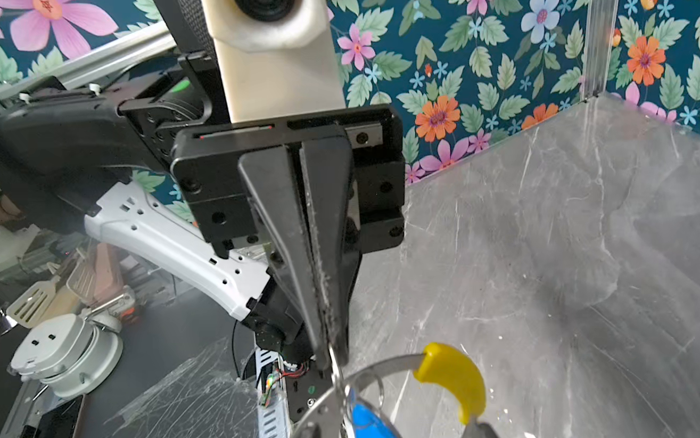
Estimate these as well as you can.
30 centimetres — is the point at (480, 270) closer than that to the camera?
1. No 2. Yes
1

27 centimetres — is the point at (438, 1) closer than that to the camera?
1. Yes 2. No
2

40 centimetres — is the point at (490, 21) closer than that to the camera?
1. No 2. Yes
1

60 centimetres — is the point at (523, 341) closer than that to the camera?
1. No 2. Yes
2

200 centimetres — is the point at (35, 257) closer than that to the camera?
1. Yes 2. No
1

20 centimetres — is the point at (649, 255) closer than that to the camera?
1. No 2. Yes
1

